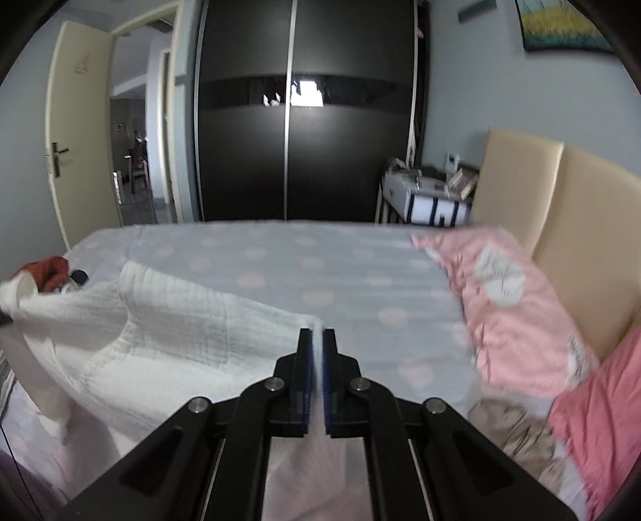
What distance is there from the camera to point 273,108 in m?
1.382

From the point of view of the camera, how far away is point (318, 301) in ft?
1.866

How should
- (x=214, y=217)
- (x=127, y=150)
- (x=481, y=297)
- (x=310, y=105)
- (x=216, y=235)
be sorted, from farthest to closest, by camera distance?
(x=127, y=150) > (x=214, y=217) > (x=310, y=105) > (x=216, y=235) > (x=481, y=297)

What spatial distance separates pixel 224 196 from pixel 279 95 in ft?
2.773

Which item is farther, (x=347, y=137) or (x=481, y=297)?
(x=347, y=137)

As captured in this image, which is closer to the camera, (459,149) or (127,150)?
(459,149)

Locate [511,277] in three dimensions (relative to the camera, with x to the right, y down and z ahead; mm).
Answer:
(554, 12, 553)

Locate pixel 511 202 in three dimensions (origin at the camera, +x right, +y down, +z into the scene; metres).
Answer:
(0.748, -0.274, 0.715)

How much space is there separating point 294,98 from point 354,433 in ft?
5.818

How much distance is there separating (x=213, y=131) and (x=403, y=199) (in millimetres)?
1377

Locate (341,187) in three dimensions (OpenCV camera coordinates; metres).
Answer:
(0.161, -0.608, 1.685)

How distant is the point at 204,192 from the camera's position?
169.3 centimetres

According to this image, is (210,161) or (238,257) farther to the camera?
(210,161)

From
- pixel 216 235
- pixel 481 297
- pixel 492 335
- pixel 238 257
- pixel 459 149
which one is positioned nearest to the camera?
pixel 492 335

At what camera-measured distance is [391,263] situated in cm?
72.9

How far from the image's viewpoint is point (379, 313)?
1.778 ft

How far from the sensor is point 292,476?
0.818ft

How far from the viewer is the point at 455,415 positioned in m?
0.062

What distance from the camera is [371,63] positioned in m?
1.189

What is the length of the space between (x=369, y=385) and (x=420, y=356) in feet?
1.381

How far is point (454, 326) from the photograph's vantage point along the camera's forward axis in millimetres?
508

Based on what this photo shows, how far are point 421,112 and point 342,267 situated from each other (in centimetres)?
146.3

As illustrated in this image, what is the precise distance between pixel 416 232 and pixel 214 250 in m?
0.754
